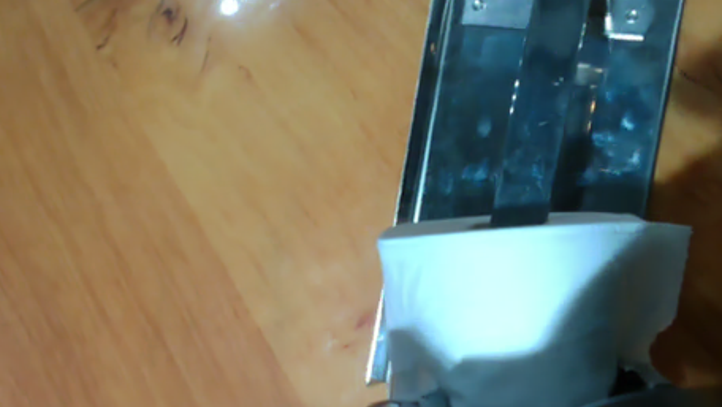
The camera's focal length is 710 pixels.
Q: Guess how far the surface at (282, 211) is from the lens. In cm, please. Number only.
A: 34.1
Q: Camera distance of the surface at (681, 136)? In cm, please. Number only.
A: 29.2
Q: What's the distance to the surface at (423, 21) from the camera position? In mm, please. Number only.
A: 327
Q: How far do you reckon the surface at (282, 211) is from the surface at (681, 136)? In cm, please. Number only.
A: 17.9
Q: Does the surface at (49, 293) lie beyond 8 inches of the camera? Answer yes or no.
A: yes
